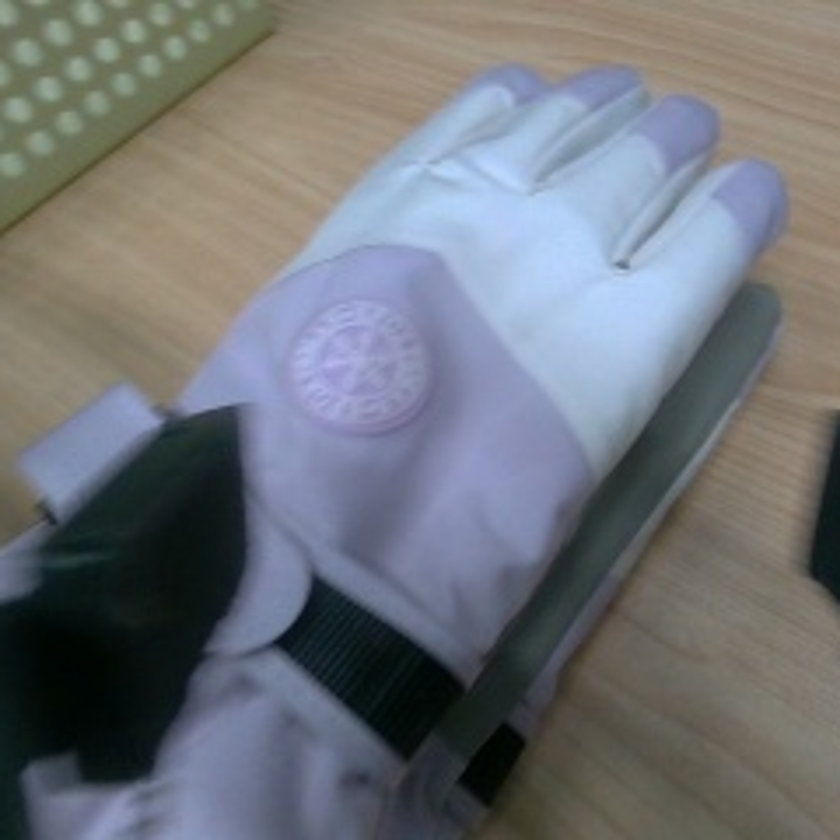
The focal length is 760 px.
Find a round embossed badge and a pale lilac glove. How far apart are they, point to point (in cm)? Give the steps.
Round embossed badge: at (358, 358), depth ≈ 15.0 cm
Pale lilac glove: at (446, 369), depth ≈ 15.6 cm
Gap across the image ≈ 1.7 cm
Depth gap = 15.6 − 15.0 = 0.6 cm
Total distance = √(gap across the image² + depth gap²) = √(1.7² + 0.6²) = 1.8 cm
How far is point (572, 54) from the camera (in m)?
0.330
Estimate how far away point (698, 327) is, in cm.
16.3
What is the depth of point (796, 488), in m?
0.204
